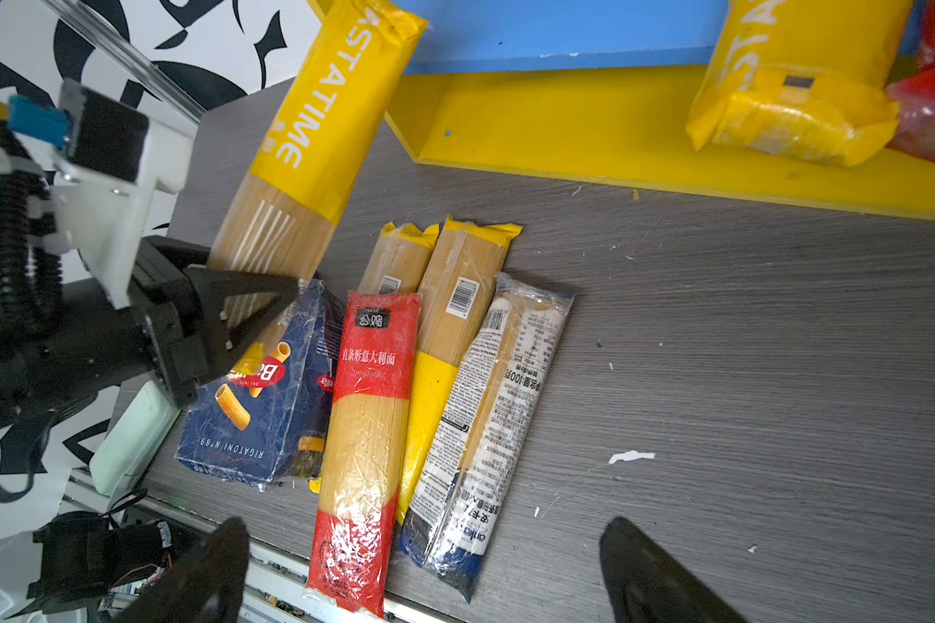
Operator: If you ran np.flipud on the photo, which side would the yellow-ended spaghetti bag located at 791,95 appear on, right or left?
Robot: right
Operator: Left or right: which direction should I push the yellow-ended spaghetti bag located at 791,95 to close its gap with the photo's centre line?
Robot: left
